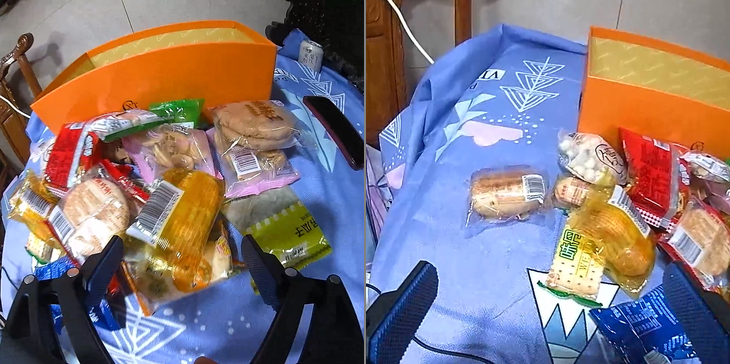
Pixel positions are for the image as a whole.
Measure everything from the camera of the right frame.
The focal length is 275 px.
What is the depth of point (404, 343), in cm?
7.3
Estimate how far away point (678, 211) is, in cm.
26.5
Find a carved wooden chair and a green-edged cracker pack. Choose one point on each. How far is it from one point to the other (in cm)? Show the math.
Carved wooden chair: at (375, 27), depth ≈ 45.6 cm
Green-edged cracker pack: at (577, 269), depth ≈ 24.6 cm
Offset across the image ≈ 61.1 cm
Depth offset = 45.6 - 24.6 = 21.0 cm
Total distance = √(offset across the image² + depth offset²) = √(61.1² + 21.0²) = 64.6 cm
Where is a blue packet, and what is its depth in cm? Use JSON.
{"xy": [644, 331], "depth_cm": 18.7}
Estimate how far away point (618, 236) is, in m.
0.222
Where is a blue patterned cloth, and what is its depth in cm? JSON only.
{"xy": [474, 259], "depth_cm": 26.2}
